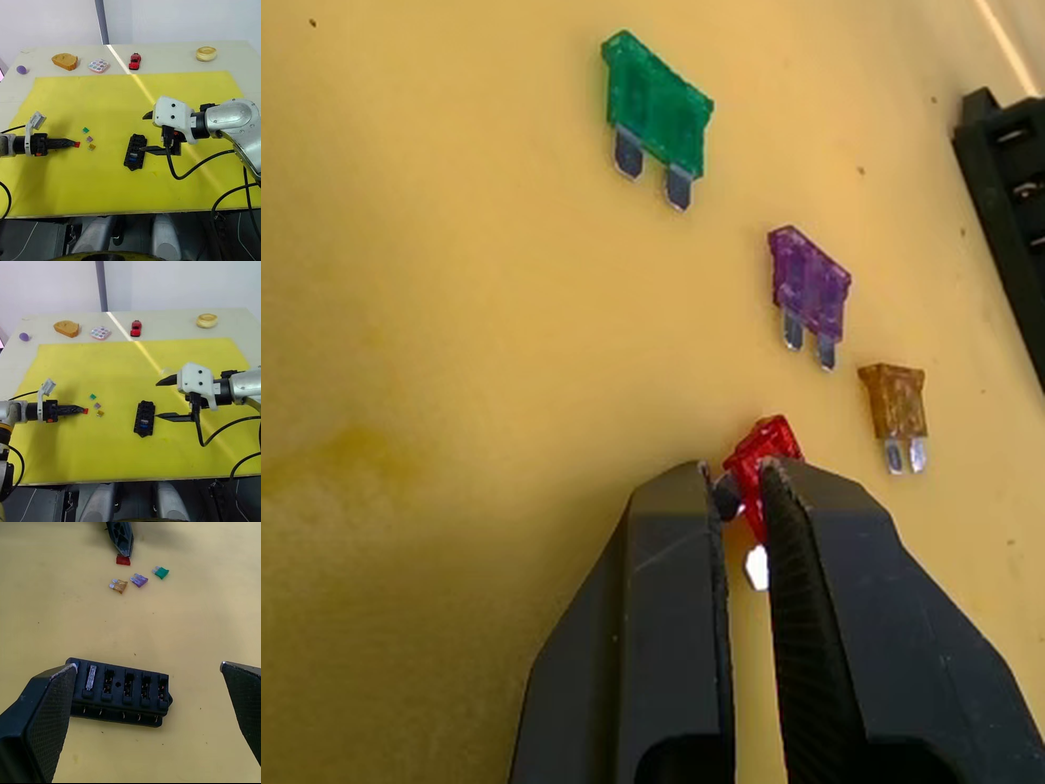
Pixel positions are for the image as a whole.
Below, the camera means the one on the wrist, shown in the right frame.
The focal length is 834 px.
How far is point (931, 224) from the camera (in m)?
0.208
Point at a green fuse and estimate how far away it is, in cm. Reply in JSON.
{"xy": [656, 108], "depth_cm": 11.8}
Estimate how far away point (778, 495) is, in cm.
9.3
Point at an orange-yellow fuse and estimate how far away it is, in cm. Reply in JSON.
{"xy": [889, 402], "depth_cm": 15.0}
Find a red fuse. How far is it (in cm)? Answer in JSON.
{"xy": [766, 445], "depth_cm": 11.3}
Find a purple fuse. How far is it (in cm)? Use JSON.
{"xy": [808, 283], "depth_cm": 13.9}
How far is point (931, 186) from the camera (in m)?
0.216
